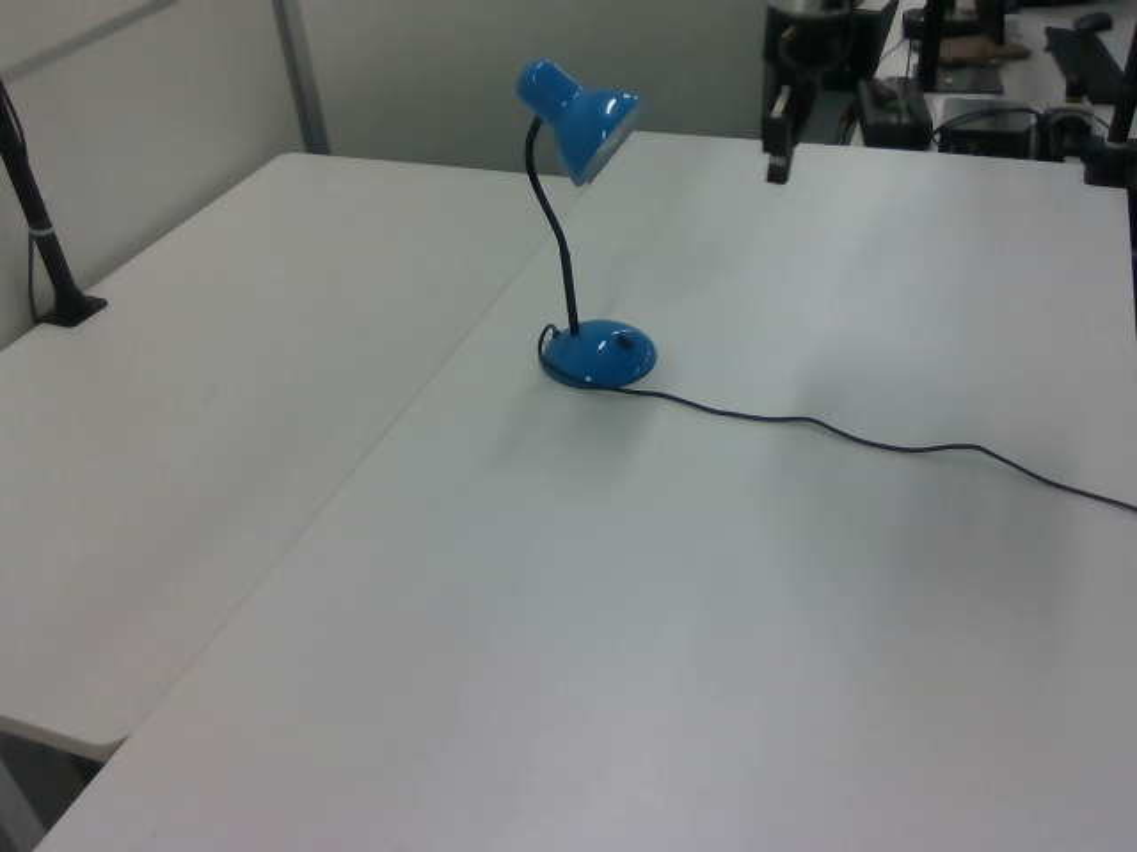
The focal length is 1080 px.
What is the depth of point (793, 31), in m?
1.04
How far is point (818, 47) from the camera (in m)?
1.04
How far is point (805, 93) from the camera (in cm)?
108.0
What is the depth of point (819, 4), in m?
1.01
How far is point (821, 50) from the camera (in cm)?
104.2
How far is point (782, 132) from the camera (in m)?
1.07
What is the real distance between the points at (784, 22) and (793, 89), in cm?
6.3
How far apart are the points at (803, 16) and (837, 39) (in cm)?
4.5
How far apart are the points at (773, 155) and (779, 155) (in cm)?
0.6
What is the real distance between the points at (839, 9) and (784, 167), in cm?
17.2
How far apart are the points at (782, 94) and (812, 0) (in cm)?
9.3
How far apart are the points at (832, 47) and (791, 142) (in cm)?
10.3
